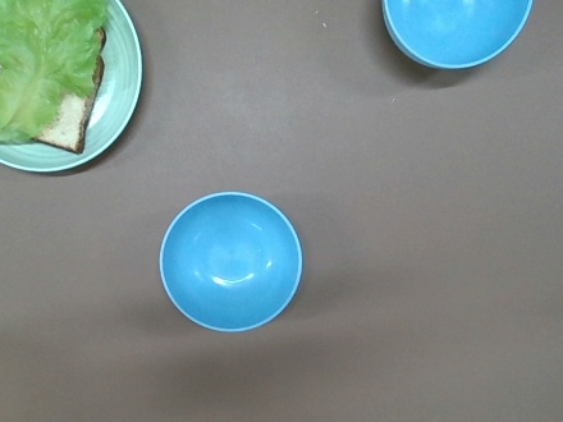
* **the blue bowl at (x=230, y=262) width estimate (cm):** 13.3
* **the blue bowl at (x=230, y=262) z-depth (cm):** 50.5
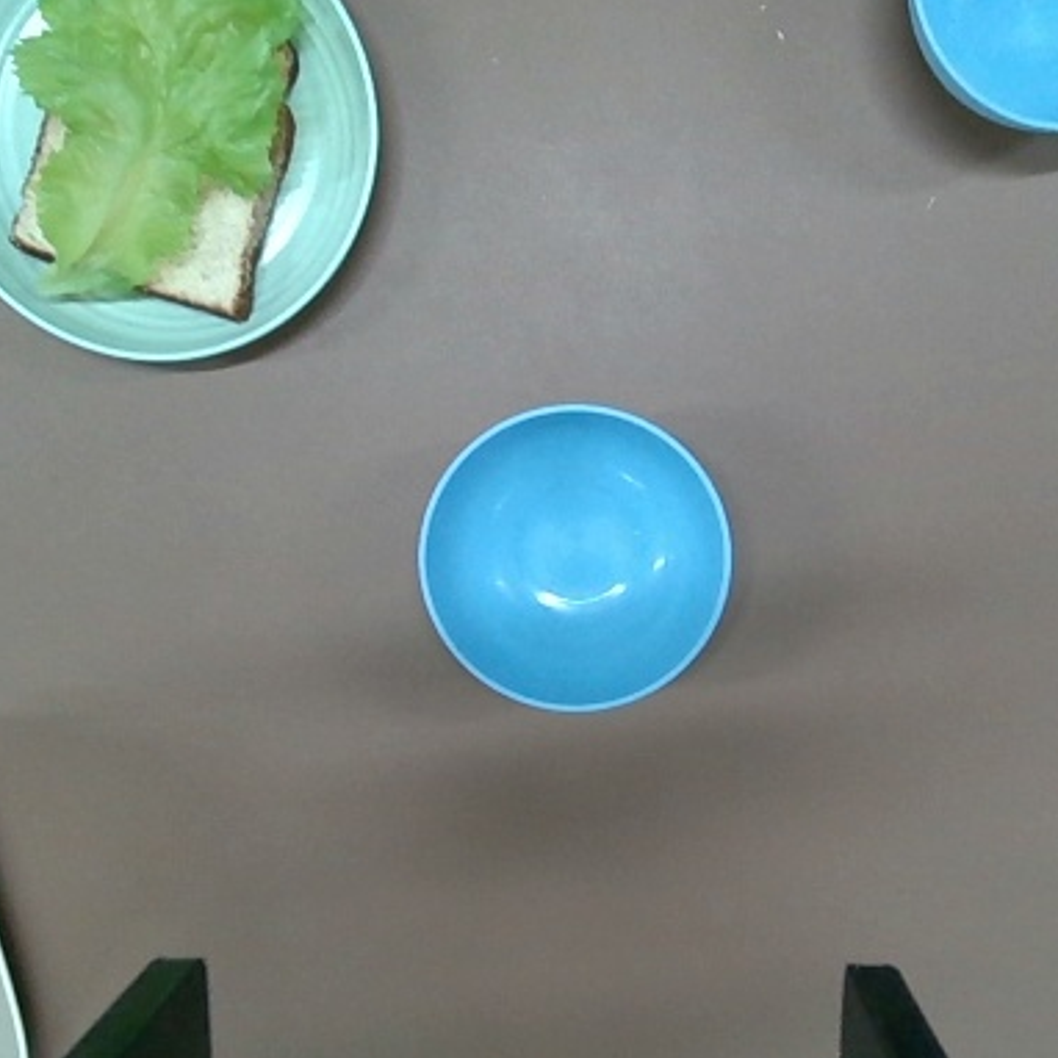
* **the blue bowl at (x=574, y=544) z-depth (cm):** 49.7
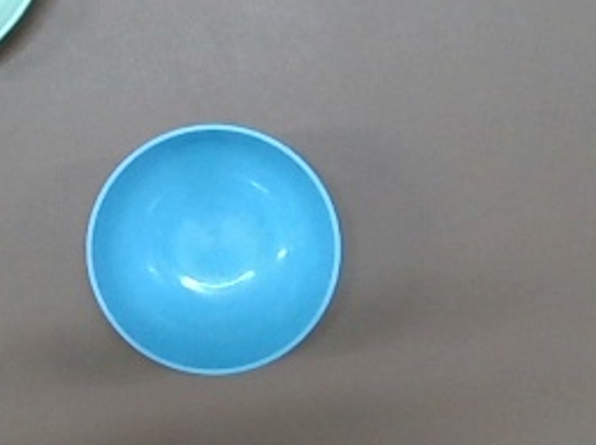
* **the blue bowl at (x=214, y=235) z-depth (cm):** 51.1
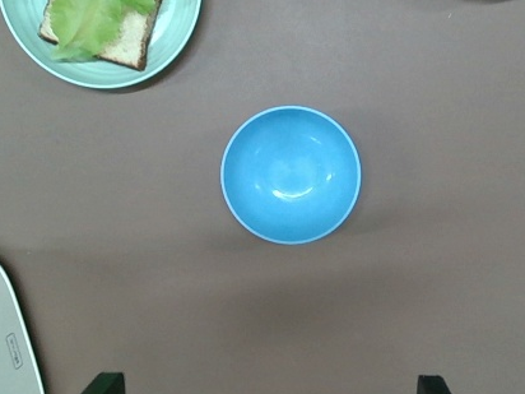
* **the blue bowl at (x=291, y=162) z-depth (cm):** 50.8
